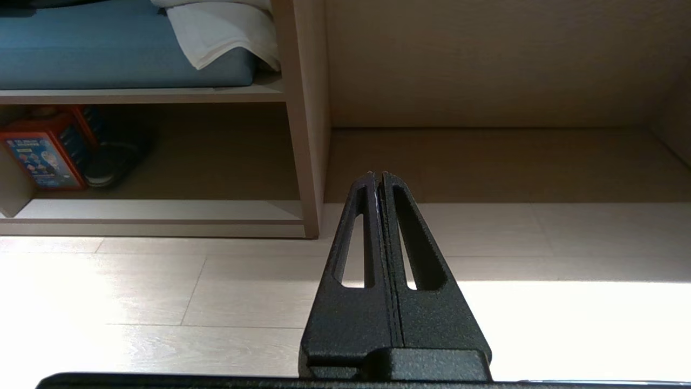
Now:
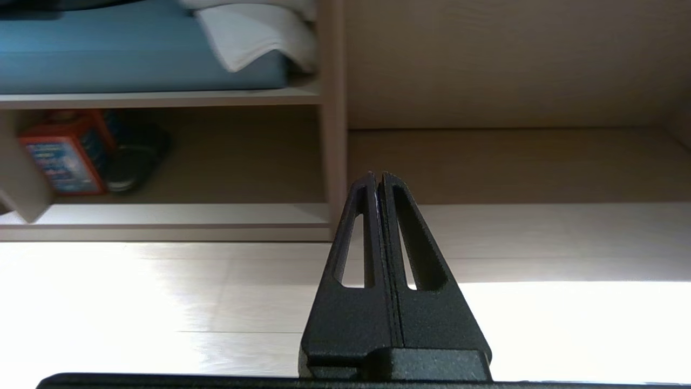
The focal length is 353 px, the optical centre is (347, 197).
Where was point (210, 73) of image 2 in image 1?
[177, 71]
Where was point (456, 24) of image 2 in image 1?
[435, 24]
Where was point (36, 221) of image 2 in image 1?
[16, 216]
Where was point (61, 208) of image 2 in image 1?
[41, 203]
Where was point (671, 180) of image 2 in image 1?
[649, 180]
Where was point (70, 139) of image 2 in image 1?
[48, 135]
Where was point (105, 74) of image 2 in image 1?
[74, 70]
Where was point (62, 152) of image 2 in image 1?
[40, 148]
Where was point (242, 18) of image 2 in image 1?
[208, 16]
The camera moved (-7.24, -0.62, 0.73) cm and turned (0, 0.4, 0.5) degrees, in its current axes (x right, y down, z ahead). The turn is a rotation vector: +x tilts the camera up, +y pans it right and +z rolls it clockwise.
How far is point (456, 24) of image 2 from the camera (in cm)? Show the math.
Match in image 1: (435, 24)
Lens distortion: small
Without the rotation = (435, 24) rotated by (0, -0.4, -0.5) degrees = (431, 24)
Shift in x = 431 - 456 = -25 px
Pixels from centre = 431 - 347 = 84 px
Depth = (focal length * move right - pixels from centre * move ahead) / shift = (353 * (-7.24) - 84 * 0.73) / (-25) = (-2555.72 - 61.32) / (-25) = -2617.04 / (-25) = 104.7 cm
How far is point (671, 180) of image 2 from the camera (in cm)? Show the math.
Match in image 1: (649, 180)
Lens distortion: small
Without the rotation = (649, 180) rotated by (0, -0.4, -0.5) degrees = (645, 177)
Shift in x = 645 - 671 = -26 px
Pixels from centre = 645 - 347 = 298 px
Depth = (focal length * move right - pixels from centre * move ahead) / shift = (353 * (-7.24) - 298 * 0.73) / (-26) = (-2555.72 - 217.54) / (-26) = -2773.26 / (-26) = 106.7 cm
